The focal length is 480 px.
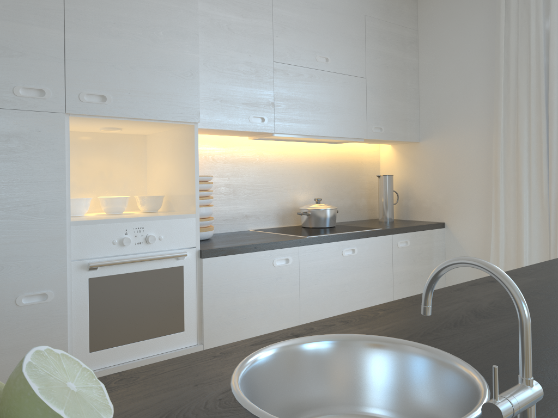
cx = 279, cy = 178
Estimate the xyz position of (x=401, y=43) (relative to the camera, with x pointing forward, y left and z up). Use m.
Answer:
(3.55, -0.90, 1.00)

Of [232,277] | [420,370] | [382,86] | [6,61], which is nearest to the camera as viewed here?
[420,370]

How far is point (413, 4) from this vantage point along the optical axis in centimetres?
365

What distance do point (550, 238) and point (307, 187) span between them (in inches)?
61.3

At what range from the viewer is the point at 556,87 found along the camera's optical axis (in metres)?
2.83

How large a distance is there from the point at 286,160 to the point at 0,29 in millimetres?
1970

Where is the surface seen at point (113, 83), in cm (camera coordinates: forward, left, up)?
(202, 69, 40)

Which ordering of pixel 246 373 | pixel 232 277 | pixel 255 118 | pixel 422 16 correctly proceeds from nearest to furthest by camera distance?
pixel 246 373
pixel 232 277
pixel 255 118
pixel 422 16

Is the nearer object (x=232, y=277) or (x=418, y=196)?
(x=232, y=277)

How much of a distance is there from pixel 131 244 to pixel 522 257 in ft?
7.56

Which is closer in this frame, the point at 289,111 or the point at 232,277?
the point at 232,277

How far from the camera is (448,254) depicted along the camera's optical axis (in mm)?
3488

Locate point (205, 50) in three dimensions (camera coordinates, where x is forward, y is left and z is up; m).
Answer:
(2.53, 0.38, 0.67)

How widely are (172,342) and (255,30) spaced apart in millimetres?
1709

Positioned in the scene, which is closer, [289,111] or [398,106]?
[289,111]

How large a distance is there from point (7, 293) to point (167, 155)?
1.01m

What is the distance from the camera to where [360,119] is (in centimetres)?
326

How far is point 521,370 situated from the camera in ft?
1.87

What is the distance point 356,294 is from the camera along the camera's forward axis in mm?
2921

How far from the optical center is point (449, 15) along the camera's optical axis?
136 inches

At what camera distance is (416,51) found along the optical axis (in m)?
3.66

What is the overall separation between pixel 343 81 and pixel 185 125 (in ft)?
4.19

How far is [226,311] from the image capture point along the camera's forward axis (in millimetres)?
2347
